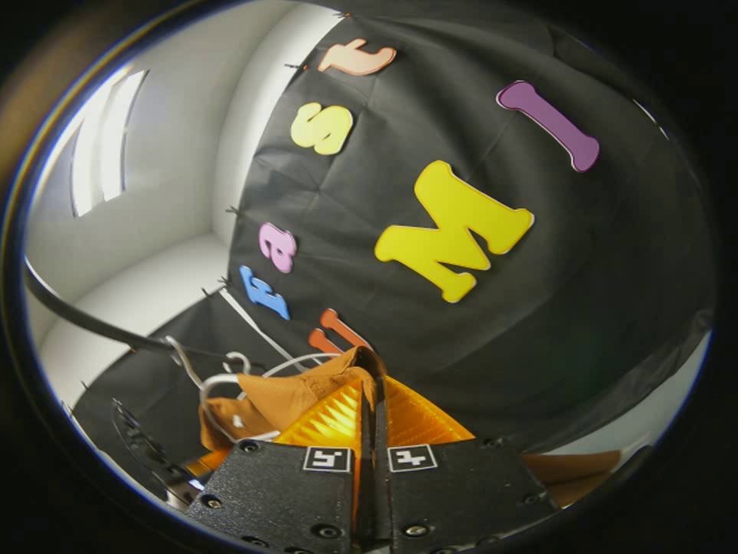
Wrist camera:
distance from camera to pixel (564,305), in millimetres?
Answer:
521 mm.
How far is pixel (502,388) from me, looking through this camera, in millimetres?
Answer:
747 mm.
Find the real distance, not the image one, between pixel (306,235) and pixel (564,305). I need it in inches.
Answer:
34.9 in.
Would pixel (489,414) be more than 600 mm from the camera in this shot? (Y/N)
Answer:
Y.
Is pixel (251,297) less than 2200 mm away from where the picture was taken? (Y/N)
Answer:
Y.
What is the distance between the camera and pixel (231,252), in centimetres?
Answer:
118.5 cm.
